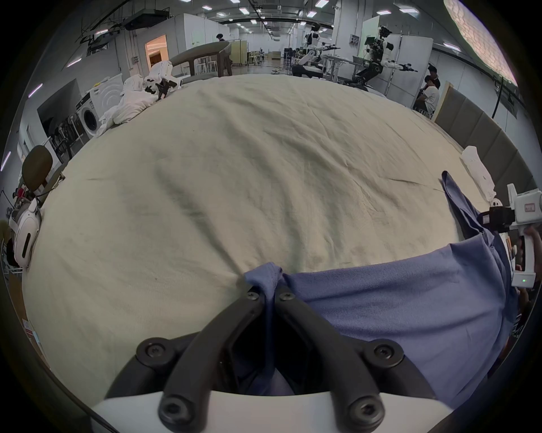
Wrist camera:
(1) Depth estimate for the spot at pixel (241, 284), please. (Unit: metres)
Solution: 0.10
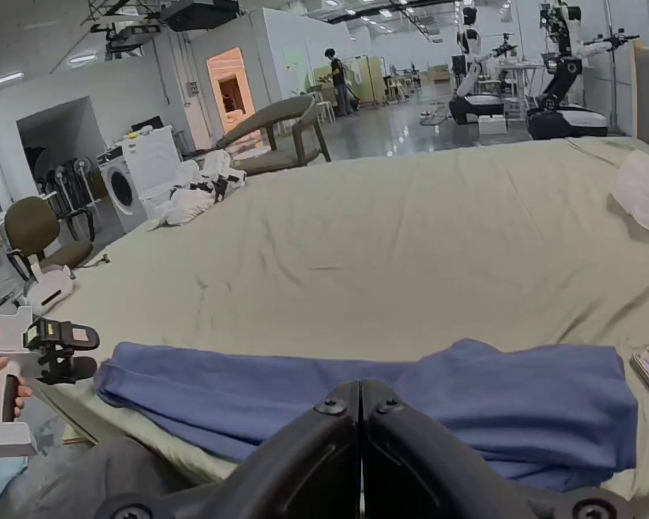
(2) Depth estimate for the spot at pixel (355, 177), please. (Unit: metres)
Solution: 1.00
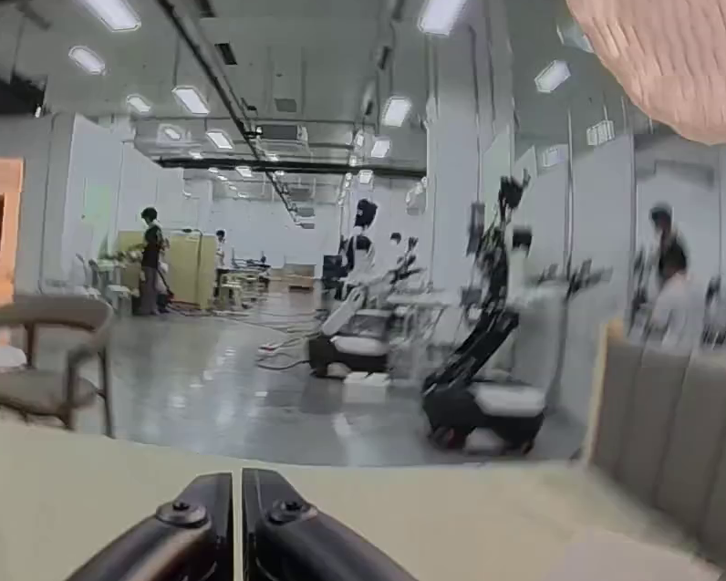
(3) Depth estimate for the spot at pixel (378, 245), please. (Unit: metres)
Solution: 4.56
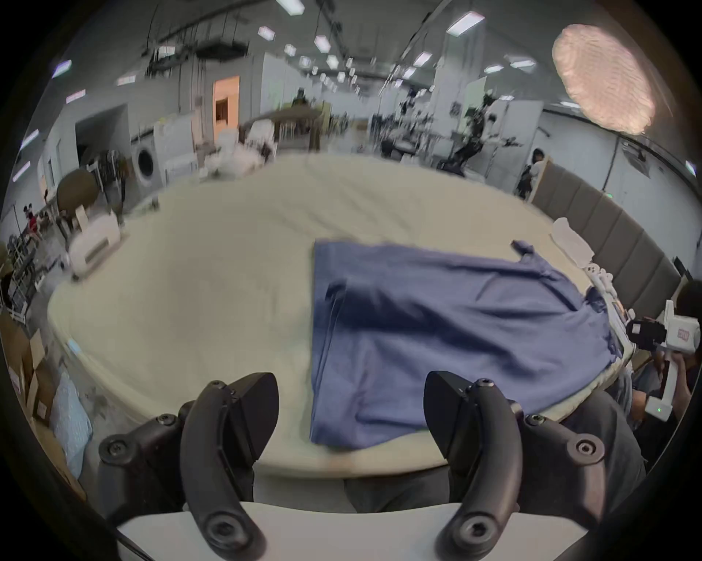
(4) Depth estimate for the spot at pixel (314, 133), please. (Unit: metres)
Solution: 1.11
